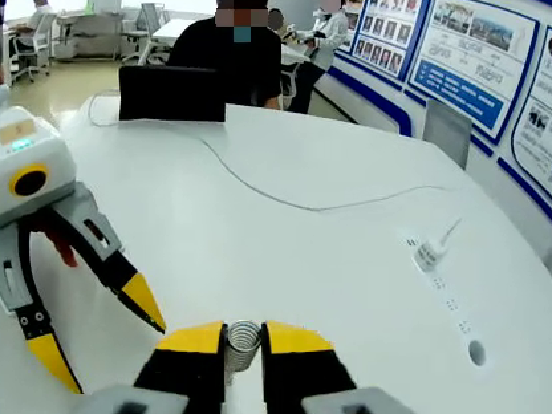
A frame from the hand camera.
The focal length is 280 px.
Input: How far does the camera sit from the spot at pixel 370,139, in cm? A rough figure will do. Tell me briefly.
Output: Estimated at 75cm.
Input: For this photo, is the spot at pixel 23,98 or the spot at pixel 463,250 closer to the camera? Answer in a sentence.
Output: The spot at pixel 463,250 sits closer.
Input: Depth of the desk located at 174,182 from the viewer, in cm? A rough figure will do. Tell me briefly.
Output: Maybe 38cm.
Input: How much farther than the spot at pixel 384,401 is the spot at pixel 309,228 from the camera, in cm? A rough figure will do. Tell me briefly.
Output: 33cm.
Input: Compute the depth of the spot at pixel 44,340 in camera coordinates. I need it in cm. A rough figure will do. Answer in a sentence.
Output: I'd say 11cm.
